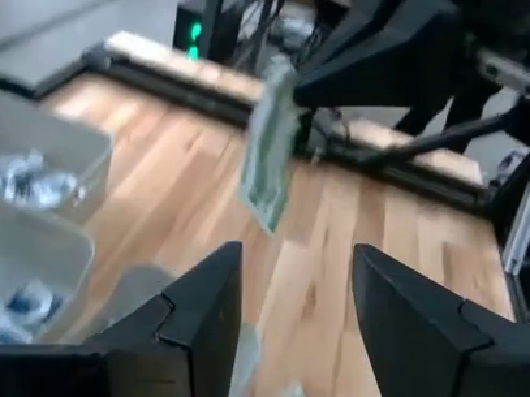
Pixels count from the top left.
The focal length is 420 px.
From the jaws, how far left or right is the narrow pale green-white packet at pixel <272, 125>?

0.006 m left

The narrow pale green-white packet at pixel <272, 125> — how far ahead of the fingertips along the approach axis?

0.091 m

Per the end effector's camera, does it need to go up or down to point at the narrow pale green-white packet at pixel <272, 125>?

Up

